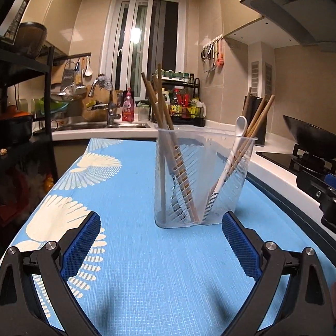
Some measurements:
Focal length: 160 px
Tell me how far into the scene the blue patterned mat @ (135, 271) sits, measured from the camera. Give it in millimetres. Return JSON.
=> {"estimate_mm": 159}
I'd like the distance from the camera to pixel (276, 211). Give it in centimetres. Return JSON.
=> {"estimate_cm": 28.5}
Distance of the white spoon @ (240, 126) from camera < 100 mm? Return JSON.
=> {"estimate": false}
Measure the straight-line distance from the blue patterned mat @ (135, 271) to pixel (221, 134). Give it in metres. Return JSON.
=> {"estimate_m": 0.205}
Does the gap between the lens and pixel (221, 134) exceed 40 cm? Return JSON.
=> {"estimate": false}
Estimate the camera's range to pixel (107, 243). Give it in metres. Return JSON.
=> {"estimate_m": 0.195}
